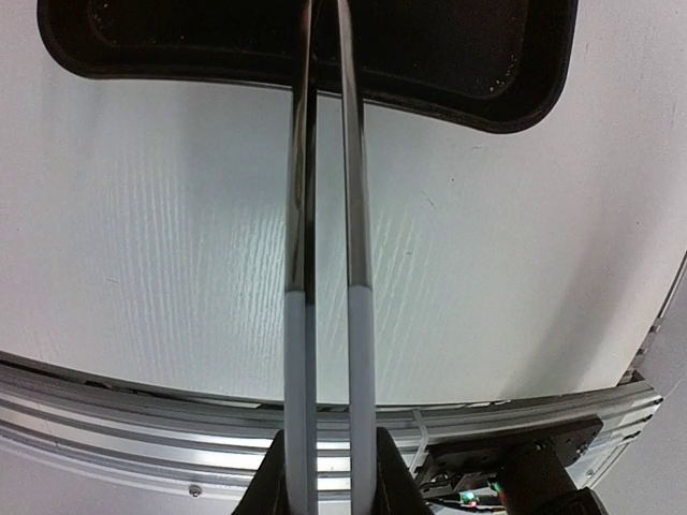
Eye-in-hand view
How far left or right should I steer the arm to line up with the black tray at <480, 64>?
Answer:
Right 7.2 centimeters.
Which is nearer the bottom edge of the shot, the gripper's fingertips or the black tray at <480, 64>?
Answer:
The gripper's fingertips.
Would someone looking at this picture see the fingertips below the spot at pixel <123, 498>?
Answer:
No.
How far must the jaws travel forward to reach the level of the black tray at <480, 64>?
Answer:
11.8 centimeters.
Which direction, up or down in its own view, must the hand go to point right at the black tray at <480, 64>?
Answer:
Up.
